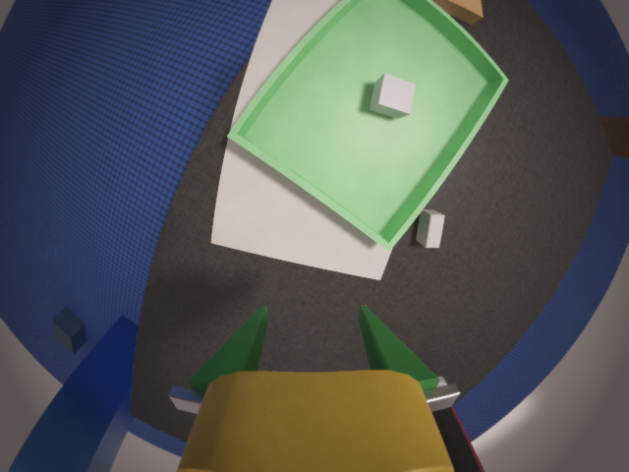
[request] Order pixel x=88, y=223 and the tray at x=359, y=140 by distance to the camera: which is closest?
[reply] The tray at x=359, y=140.
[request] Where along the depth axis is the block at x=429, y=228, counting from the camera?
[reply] 28.0 cm.
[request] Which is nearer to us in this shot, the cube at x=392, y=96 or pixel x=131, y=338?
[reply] The cube at x=392, y=96.
